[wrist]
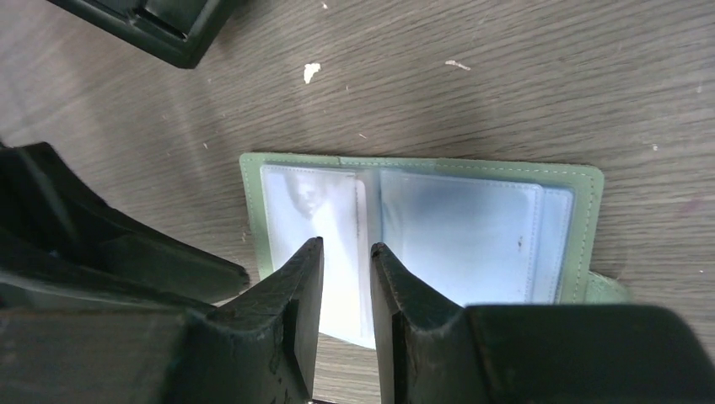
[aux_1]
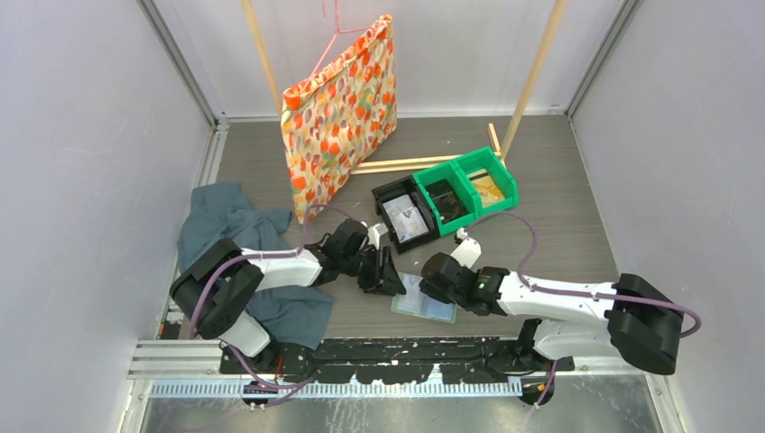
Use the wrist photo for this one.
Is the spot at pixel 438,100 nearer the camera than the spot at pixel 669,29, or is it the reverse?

The spot at pixel 669,29.

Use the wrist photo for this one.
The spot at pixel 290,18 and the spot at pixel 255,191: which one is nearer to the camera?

The spot at pixel 290,18.

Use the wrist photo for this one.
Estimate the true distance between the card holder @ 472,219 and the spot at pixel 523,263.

1.0 inches.

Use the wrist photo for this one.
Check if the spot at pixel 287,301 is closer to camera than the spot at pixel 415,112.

Yes.

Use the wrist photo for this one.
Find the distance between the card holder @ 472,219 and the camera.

5.6 inches.

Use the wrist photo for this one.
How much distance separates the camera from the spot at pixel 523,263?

5.4 inches.

